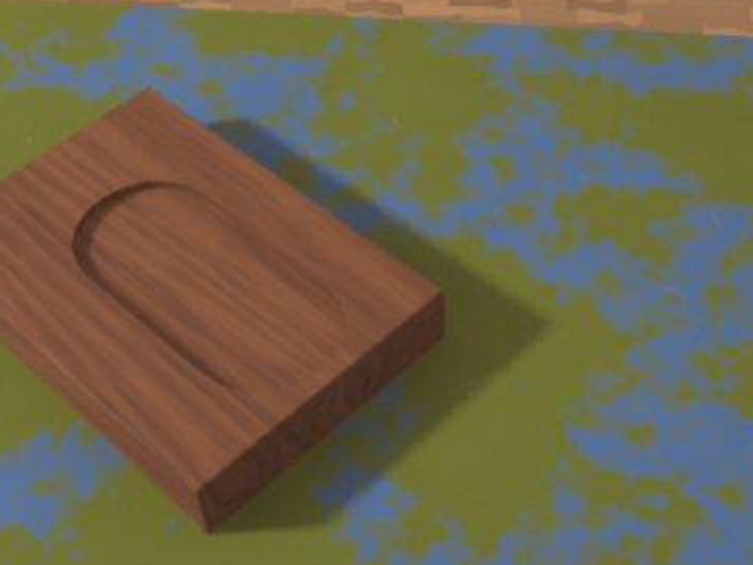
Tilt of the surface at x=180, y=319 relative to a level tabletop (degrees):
0
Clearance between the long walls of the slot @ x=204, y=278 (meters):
0.048
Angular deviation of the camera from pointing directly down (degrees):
42
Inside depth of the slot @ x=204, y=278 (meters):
0.003
